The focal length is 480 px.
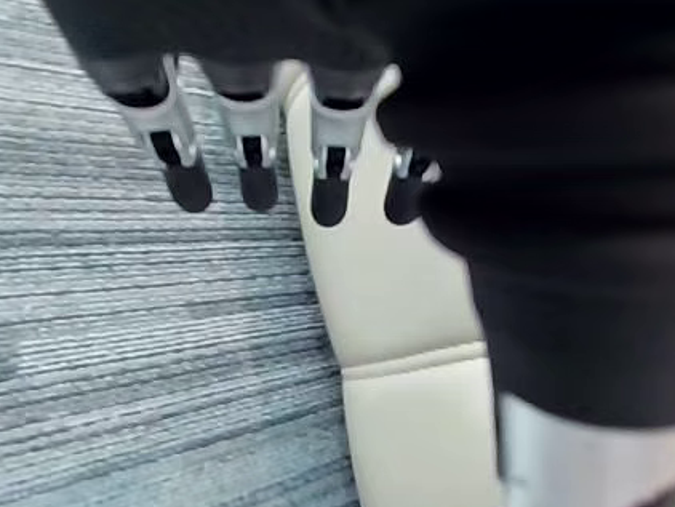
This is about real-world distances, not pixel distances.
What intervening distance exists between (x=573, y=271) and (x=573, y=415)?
0.66 inches

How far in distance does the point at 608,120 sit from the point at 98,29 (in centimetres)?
6.8

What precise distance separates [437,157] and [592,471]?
3.9 cm

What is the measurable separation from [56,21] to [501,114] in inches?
2.54

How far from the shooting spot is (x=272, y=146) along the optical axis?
6.16 inches

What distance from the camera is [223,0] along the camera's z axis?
0.214ft

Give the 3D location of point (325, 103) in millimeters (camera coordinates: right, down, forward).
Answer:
(-3, -38, 132)

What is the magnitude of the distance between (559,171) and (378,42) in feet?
0.091

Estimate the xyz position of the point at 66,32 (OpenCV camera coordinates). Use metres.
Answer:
(-0.041, -0.033, 0.077)

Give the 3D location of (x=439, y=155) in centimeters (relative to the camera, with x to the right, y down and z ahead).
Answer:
(1.1, -1.1, 5.7)

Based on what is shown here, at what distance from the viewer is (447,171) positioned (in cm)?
5.6

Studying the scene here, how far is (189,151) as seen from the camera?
0.141m

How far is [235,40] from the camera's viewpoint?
0.072 metres

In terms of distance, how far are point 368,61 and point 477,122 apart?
2.8 cm

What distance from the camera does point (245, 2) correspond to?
6.5cm

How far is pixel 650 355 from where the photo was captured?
0.046 metres

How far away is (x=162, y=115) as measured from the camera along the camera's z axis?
5.01 inches

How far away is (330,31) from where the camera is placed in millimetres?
66
